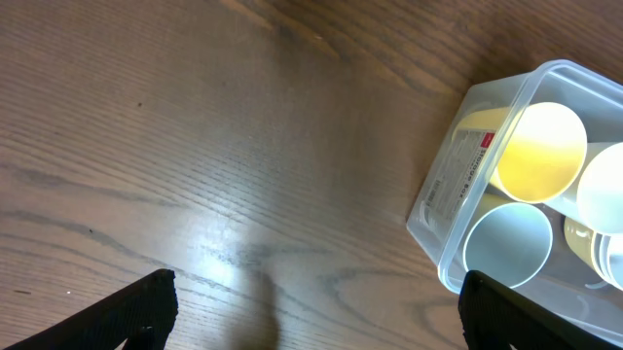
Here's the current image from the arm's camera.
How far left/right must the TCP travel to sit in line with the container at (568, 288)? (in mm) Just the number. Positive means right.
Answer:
307
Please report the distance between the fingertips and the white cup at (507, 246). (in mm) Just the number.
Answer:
256
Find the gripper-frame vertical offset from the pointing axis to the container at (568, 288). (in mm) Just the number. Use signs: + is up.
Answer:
-216
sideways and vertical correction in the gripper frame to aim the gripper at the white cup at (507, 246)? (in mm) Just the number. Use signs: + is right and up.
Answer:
174, -108
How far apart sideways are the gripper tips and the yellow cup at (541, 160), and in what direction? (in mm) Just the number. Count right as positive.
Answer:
186
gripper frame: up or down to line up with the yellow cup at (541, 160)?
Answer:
down
